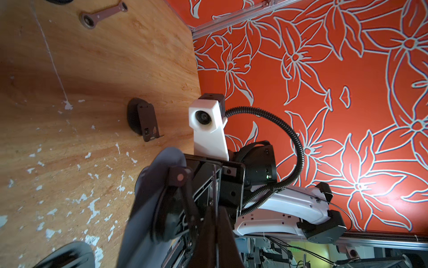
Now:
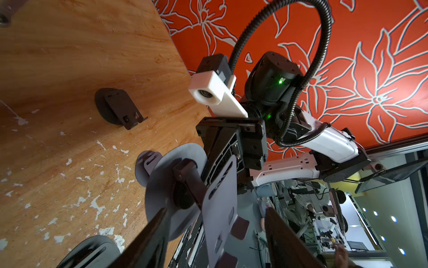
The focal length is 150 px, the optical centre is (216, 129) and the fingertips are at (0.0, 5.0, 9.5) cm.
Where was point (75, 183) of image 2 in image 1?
[85, 178]
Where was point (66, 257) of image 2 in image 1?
[47, 258]
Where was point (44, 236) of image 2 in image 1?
[39, 225]
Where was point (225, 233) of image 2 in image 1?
out of view
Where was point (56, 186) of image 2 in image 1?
[69, 176]
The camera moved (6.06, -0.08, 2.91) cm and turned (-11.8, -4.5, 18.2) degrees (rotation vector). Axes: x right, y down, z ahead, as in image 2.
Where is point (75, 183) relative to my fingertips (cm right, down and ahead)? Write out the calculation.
Match in image 1: (85, 178)
Lens distortion: small
Without the rotation = (85, 178) rotated by (11.8, 4.5, -18.2) degrees = (126, 176)
Disparity in x = 126 - 75 = 51 px
Pixels from centre = 126 - 216 = -90 px
Depth = (focal length * move right - pixels from centre * move ahead) / disparity = (150 * 6.06 - (-90) * 2.91) / 51 = (909 - (-261.9)) / 51 = 1170.9 / 51 = 23.0 cm
Right of the camera: about -21.6 cm
Down from the camera: about 7.7 cm
Offset = (right, down, depth) - fingertips = (-21.6, 7.7, 23.0) - (0.0, 5.0, 9.5) = (-21.6, 2.7, 13.5) cm
Is that point where the fingertips would close? no
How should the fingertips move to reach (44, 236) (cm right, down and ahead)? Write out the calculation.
Match in image 1: (39, 225)
Lens distortion: small
Without the rotation = (39, 225) rotated by (11.8, 4.5, -18.2) degrees = (109, 219)
Disparity in x = 109 - 44 = 65 px
Pixels from centre = 109 - 216 = -107 px
Depth = (focal length * move right - pixels from centre * move ahead) / disparity = (150 * 6.06 - (-107) * 2.91) / 65 = (909 - (-311.37)) / 65 = 1220.37 / 65 = 18.8 cm
Right of the camera: about -21.6 cm
Down from the camera: about 12.5 cm
Offset = (right, down, depth) - fingertips = (-21.6, 12.5, 18.8) - (0.0, 5.0, 9.5) = (-21.6, 7.5, 9.3) cm
Is that point where the fingertips would close? no
